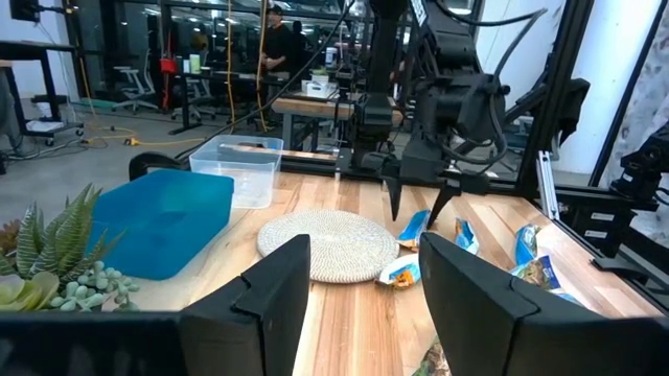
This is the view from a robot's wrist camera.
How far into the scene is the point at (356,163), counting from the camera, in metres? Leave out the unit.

0.768

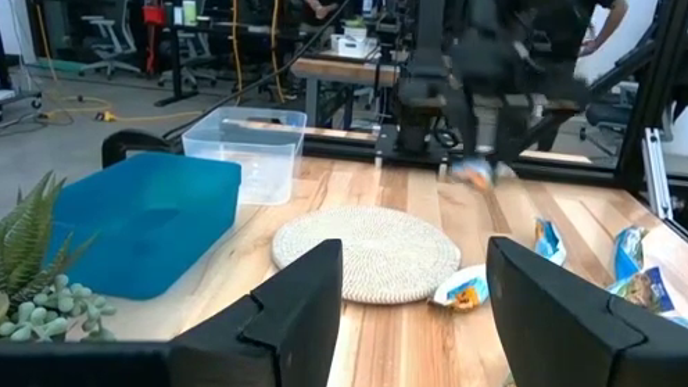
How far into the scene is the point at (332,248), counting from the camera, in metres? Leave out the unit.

0.098

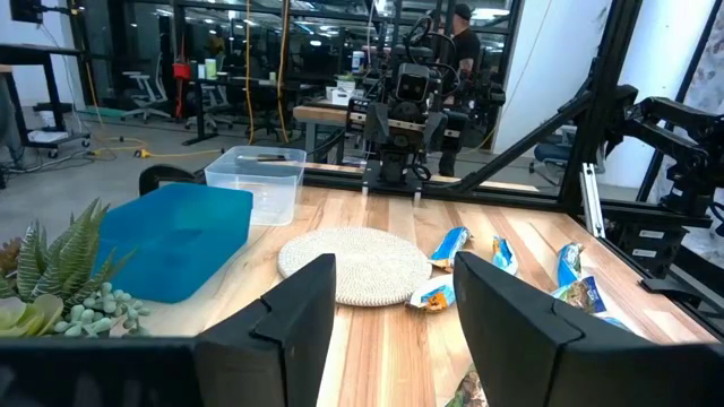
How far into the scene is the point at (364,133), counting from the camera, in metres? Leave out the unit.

0.579

